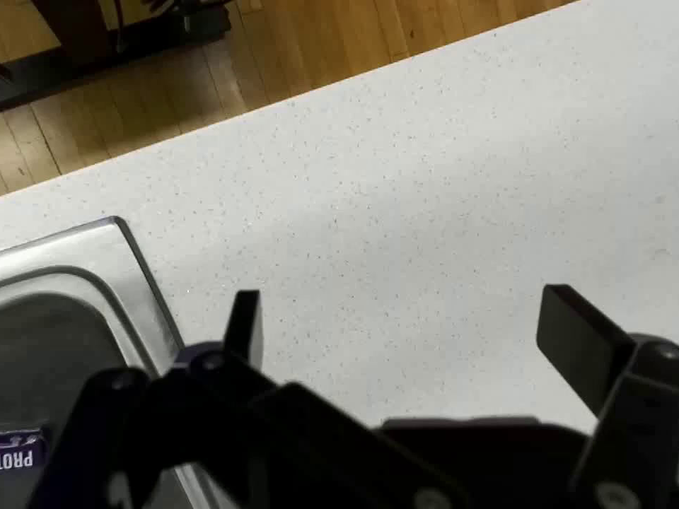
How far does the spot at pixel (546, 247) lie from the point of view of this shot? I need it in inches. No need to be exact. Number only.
22
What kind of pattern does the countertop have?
Small scattered speckles
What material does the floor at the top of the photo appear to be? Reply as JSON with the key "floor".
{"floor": "wood"}
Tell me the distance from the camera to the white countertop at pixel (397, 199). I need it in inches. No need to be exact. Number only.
19
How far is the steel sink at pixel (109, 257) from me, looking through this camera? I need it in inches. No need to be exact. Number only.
16
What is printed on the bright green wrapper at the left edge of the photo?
The wrapper is purple, not green, and the visible part of its lettering reads "PROT".
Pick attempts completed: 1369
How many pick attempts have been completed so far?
So far, 1369 pick attempts have been completed.
